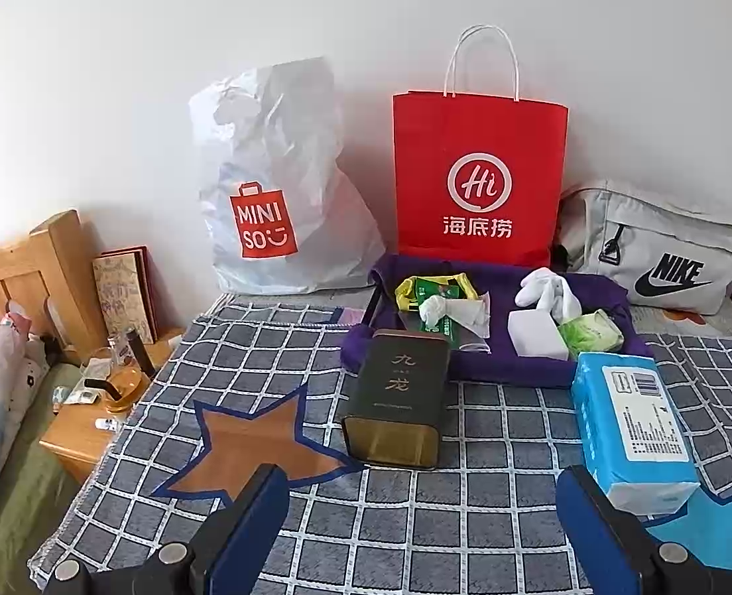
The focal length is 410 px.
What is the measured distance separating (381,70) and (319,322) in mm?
397

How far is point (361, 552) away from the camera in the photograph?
0.865ft

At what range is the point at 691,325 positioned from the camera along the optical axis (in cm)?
48.2

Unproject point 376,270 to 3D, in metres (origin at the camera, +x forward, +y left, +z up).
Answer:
(0.561, -0.014, 0.036)

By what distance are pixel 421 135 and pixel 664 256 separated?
390 mm

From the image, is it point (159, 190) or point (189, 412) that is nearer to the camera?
point (189, 412)

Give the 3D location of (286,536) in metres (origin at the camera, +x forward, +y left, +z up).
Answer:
(0.279, 0.069, -0.184)

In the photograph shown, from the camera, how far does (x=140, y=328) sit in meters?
0.826

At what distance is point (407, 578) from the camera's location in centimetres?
24.2

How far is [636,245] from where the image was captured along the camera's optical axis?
1.633 feet

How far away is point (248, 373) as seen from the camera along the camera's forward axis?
1.500 feet

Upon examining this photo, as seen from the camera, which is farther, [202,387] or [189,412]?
[202,387]

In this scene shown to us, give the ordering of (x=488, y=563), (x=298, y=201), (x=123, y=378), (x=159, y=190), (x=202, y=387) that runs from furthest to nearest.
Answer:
1. (x=159, y=190)
2. (x=123, y=378)
3. (x=298, y=201)
4. (x=202, y=387)
5. (x=488, y=563)

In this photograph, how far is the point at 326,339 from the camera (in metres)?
0.500

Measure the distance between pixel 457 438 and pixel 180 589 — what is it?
333 mm

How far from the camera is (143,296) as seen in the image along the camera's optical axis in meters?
0.806

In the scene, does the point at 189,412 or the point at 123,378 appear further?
the point at 123,378

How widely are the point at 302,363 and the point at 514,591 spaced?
1.077ft

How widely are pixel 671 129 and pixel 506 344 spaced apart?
19.86 inches

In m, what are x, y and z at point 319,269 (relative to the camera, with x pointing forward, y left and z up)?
(0.554, 0.064, 0.038)

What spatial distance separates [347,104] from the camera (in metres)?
0.605

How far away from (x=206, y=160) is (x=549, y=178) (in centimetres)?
45.8

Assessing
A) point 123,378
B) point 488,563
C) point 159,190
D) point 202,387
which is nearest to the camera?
point 488,563
